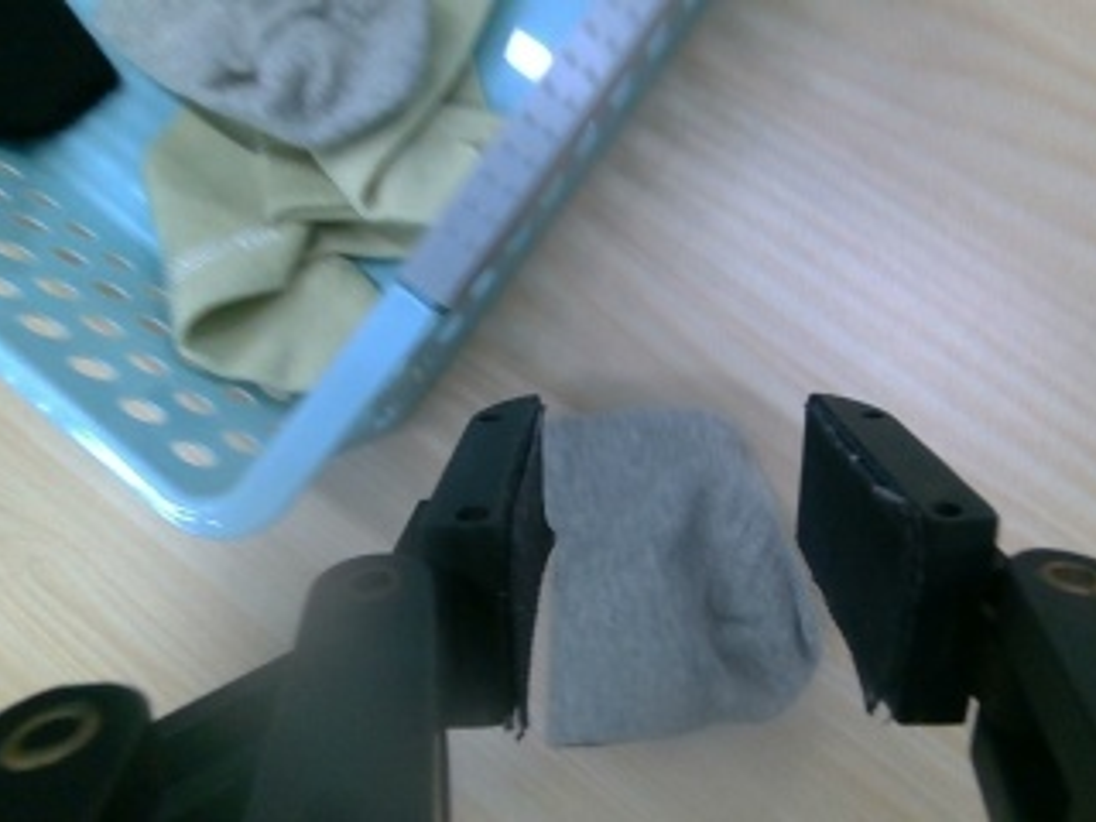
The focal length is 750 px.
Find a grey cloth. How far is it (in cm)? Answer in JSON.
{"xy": [703, 546], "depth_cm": 17.7}
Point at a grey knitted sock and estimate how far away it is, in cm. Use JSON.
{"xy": [303, 66], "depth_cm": 19.2}
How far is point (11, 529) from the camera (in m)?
0.249
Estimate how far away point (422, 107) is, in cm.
19.7
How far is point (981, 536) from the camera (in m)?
0.071
